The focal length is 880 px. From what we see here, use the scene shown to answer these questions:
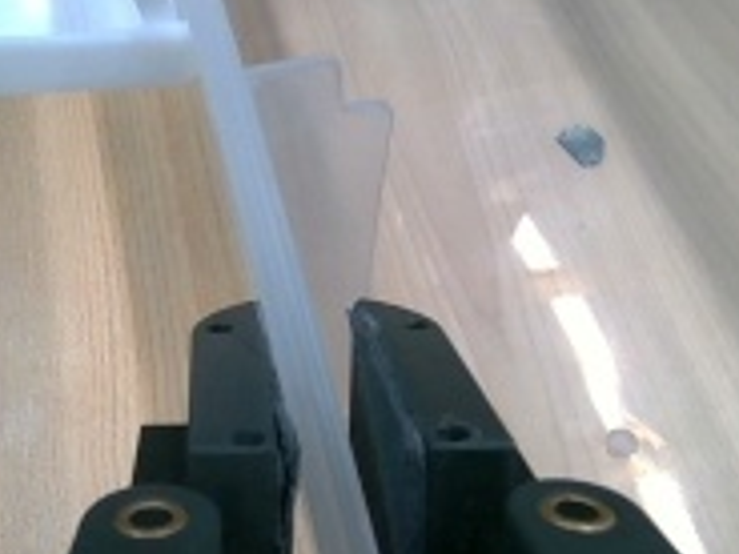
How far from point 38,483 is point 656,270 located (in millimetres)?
147

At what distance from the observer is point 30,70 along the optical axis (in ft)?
0.407

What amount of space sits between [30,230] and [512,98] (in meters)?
0.131

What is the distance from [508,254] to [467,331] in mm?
24

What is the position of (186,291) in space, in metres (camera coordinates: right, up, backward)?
(-0.043, -0.003, -0.202)

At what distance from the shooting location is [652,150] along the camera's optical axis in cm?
23.6

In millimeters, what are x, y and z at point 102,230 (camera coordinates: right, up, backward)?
(-66, 11, -210)

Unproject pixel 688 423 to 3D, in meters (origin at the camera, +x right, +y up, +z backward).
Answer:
(0.066, -0.031, -0.193)

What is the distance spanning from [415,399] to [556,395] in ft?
0.385

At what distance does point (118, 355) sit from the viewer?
19.1cm

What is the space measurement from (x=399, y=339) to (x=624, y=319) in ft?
0.404

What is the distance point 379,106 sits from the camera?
0.236 meters

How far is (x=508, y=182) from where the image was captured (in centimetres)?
22.7

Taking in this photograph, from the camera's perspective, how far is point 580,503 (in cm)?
7.2

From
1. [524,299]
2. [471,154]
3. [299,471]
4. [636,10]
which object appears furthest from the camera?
[636,10]

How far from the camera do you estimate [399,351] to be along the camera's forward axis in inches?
3.66

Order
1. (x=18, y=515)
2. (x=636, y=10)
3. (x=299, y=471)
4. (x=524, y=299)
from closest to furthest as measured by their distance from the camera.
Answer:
(x=299, y=471), (x=18, y=515), (x=524, y=299), (x=636, y=10)

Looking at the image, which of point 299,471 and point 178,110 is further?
point 178,110

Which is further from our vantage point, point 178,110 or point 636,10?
point 636,10

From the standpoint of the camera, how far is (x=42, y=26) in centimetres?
12.5

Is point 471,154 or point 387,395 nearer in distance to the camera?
point 387,395

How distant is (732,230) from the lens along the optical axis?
0.223 metres

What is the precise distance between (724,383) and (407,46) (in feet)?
0.401
